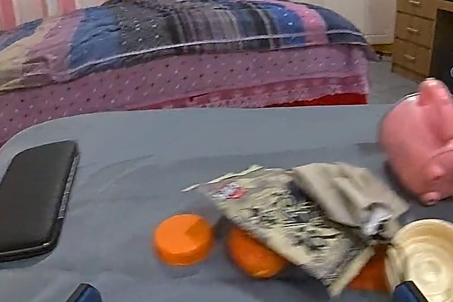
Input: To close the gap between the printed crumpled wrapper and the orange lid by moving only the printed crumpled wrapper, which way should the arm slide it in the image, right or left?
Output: left
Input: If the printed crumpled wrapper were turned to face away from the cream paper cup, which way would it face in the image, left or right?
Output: left
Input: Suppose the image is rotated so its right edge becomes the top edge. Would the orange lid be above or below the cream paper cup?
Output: below
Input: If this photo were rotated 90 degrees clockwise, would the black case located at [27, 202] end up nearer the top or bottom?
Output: top
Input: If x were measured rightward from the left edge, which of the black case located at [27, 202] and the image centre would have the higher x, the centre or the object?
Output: the centre
